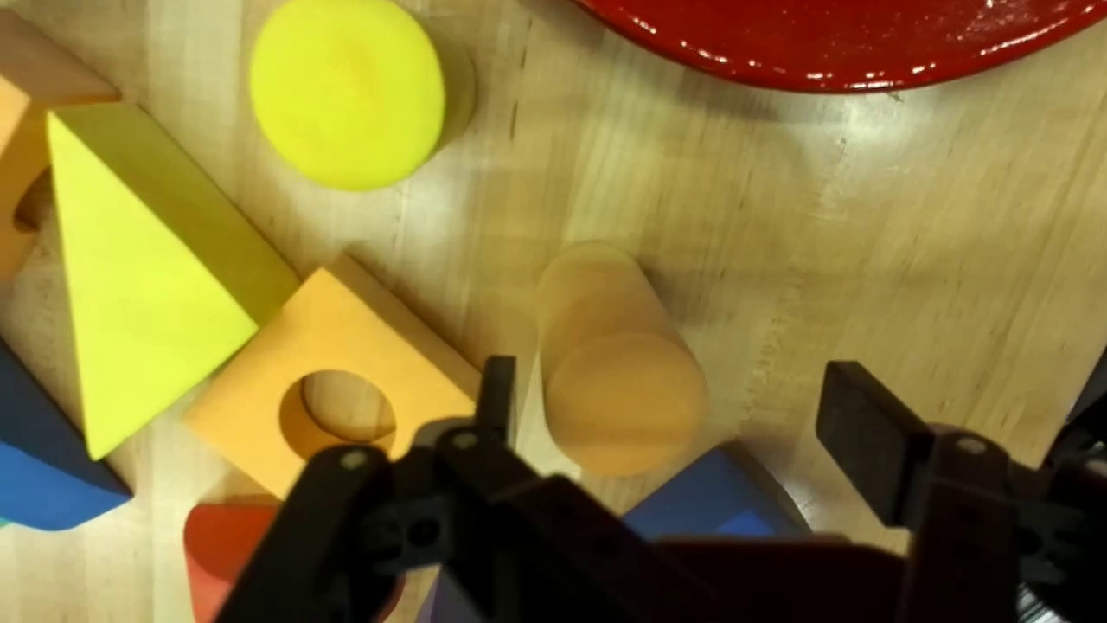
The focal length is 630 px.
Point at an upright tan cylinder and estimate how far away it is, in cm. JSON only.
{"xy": [627, 407], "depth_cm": 14.5}
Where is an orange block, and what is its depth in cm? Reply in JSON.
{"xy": [324, 333], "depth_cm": 19.6}
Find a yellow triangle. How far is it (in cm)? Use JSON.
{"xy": [148, 285], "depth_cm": 17.3}
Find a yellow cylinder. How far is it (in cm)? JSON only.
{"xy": [346, 94], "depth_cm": 12.2}
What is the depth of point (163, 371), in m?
0.18
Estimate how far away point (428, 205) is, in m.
0.21
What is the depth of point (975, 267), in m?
0.22
